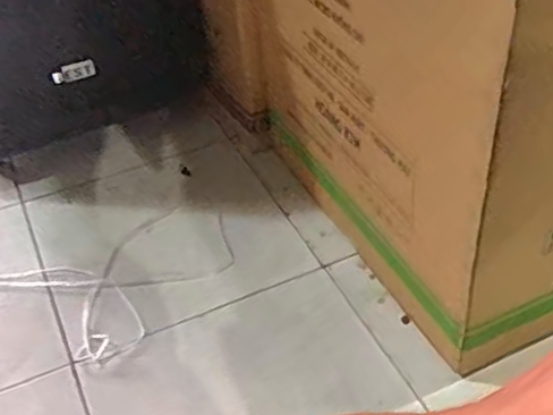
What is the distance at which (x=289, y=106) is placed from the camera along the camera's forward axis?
3.844ft

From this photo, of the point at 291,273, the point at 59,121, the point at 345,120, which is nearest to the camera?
the point at 345,120

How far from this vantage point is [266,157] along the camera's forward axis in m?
1.313

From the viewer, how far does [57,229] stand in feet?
3.898

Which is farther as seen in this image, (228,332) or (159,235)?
(159,235)

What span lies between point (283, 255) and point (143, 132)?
1.279ft

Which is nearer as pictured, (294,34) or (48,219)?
(294,34)

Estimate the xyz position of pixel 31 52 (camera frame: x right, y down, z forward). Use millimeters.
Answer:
(-406, -256, 1203)

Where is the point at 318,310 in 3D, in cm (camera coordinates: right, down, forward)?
(6.3, 15.2, 104.5)

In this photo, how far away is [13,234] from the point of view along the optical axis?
46.74 inches

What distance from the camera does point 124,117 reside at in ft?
4.350

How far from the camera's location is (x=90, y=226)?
1.200m

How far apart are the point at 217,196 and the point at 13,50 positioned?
0.426 meters

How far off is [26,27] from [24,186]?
300 millimetres

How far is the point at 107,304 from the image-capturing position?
3.512 feet

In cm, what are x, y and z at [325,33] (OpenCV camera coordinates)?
(6.7, -23.6, 96.9)

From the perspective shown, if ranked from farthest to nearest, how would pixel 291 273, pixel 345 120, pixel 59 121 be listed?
1. pixel 59 121
2. pixel 291 273
3. pixel 345 120

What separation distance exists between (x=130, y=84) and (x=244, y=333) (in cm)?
52.1

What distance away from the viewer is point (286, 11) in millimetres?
1026

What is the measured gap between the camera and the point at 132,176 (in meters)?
1.333

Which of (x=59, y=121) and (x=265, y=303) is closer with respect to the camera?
(x=265, y=303)

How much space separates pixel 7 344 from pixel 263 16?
63.3 centimetres

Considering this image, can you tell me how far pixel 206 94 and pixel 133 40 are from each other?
0.165 m
